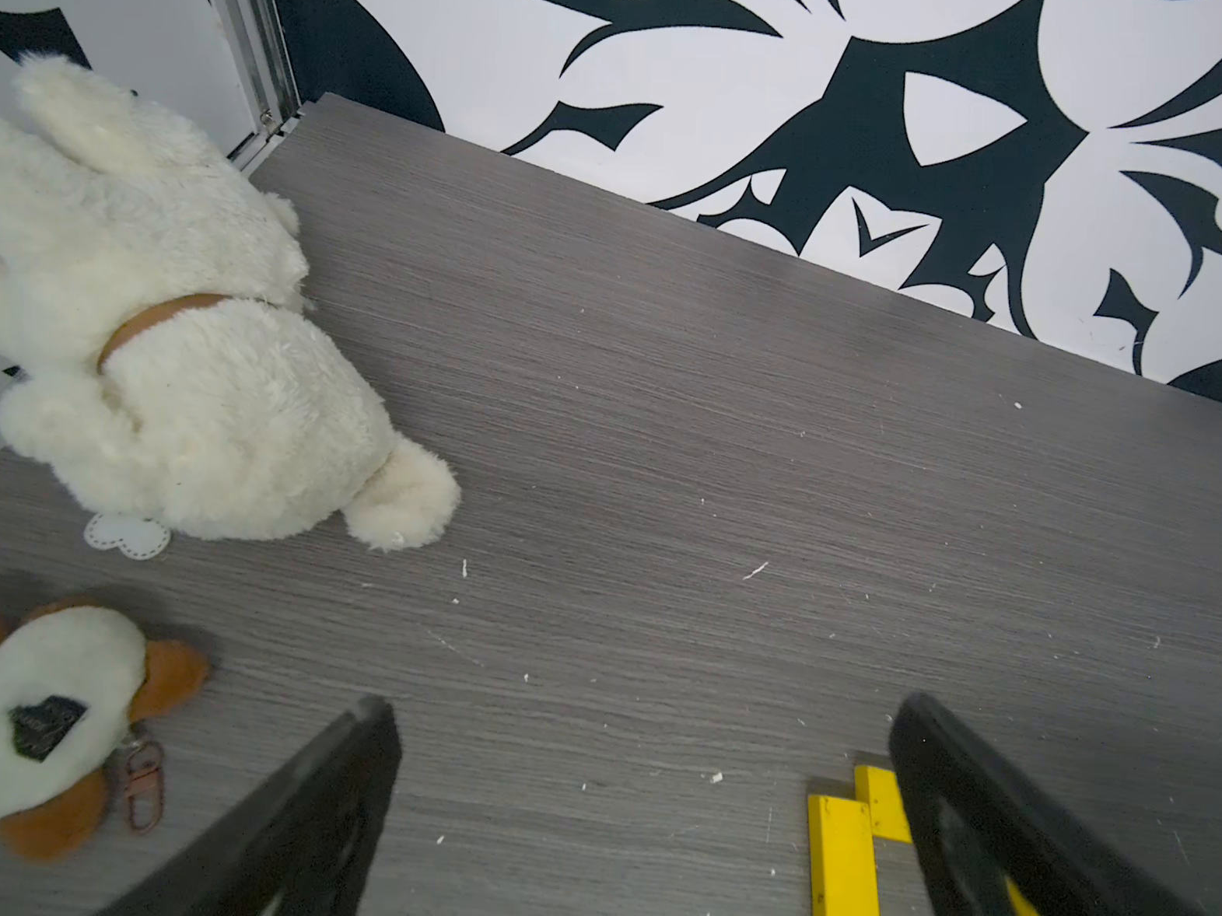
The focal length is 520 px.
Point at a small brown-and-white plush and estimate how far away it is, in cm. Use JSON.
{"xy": [22, 707], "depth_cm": 20.2}
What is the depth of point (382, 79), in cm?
50.0
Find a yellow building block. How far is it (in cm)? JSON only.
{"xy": [842, 852], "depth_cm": 26.7}
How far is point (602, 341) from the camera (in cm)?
43.1
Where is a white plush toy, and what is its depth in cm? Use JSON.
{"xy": [198, 412], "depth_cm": 21.3}
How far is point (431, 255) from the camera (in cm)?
43.2
